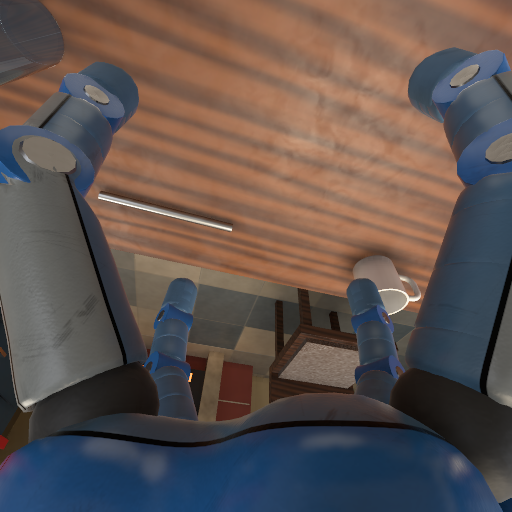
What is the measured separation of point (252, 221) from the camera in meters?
0.511

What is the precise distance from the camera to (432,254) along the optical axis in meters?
0.548

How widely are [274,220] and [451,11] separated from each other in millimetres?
337

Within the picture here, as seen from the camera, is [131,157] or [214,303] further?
[214,303]

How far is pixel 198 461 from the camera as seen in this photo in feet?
0.114

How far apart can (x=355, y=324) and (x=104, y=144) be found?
0.465 feet

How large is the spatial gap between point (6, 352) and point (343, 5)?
1975 millimetres

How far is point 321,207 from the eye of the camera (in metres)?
0.483

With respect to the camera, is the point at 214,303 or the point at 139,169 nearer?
the point at 139,169

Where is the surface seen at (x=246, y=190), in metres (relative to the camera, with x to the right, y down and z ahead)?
(-0.016, -0.109, 0.467)

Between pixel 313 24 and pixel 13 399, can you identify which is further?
pixel 13 399

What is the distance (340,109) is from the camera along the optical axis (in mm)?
374

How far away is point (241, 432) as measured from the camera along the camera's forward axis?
0.033 m

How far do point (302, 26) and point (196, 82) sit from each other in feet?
0.462

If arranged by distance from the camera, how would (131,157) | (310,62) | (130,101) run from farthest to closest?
1. (131,157)
2. (310,62)
3. (130,101)

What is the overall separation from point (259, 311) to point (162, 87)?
184.7 cm

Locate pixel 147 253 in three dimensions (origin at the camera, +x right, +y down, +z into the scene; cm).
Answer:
(-22.5, -0.5, 58.1)

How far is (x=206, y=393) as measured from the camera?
2302 millimetres

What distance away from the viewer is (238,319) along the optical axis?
2.181 m

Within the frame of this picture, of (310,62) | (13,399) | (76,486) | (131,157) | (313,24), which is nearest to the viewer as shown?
(76,486)

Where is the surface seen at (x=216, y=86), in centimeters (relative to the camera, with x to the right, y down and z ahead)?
(-5.1, -21.9, 36.2)

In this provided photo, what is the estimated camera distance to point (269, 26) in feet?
1.041

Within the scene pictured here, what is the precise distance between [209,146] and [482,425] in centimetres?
43.5
